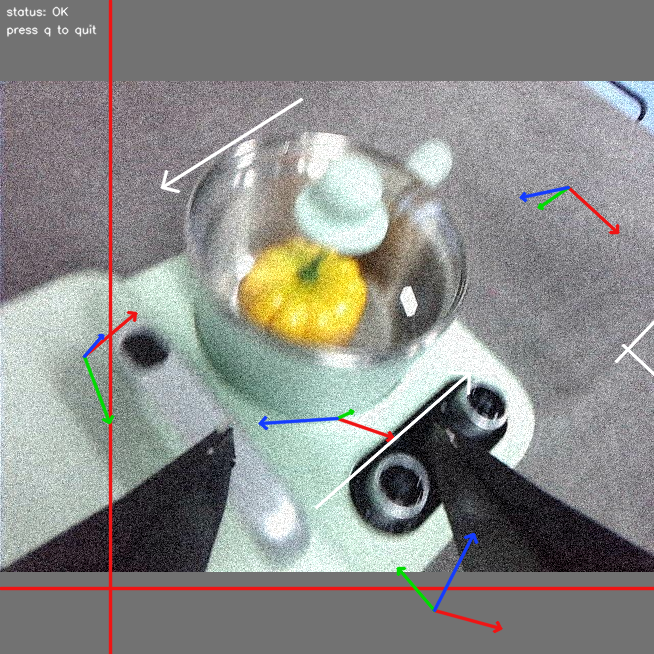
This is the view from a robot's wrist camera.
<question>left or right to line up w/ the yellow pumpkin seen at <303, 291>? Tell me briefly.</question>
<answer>Left.</answer>
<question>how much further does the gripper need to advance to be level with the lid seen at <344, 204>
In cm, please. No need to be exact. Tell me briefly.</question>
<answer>Around 12 centimeters to go.</answer>
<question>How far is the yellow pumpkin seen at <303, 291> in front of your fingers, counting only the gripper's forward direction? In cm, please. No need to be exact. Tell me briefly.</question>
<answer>Approx. 16 centimeters.</answer>
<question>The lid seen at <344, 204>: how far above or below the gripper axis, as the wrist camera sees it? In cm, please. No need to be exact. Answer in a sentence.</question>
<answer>Nudge it 5 centimeters up.</answer>
